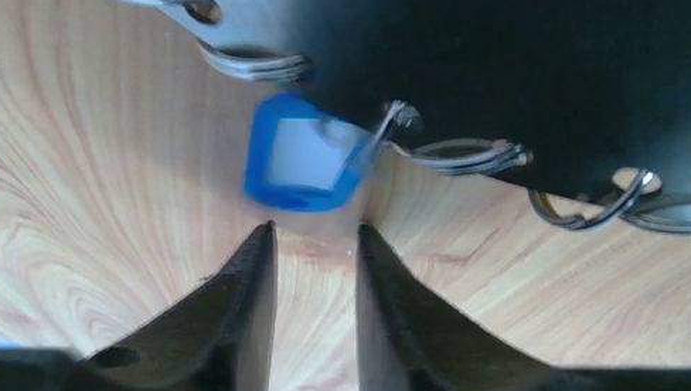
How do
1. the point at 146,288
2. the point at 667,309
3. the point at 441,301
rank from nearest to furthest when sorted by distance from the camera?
the point at 441,301 < the point at 667,309 < the point at 146,288

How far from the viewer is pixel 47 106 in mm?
123

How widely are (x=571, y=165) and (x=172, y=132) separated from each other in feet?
0.25

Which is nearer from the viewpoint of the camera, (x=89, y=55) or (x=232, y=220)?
(x=89, y=55)

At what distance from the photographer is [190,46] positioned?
96 millimetres

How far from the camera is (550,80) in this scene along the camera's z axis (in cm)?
7.6

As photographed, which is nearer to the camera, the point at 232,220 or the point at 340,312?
the point at 232,220

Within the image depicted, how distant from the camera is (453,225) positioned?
0.14 meters

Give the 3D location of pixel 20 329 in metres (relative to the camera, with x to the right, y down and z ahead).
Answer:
(-0.205, 0.084, 0.380)

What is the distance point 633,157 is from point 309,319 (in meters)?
0.16

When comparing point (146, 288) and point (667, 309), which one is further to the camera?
point (146, 288)

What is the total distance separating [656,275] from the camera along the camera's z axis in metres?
0.14

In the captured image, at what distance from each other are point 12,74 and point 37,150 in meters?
0.03

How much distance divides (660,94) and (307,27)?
0.04m

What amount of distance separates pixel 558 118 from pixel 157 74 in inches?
2.60

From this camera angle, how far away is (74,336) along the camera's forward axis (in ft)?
1.19

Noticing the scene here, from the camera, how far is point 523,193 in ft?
0.39

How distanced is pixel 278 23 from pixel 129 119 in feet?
0.19

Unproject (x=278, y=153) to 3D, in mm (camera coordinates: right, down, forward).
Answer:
(-12, -7, 104)

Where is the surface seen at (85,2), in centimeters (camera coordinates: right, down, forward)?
(-4.0, -3.0, 9.1)

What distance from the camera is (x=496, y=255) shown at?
14.7 cm

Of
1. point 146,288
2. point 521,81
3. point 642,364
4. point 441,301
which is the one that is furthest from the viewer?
point 146,288

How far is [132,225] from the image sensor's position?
0.578 feet
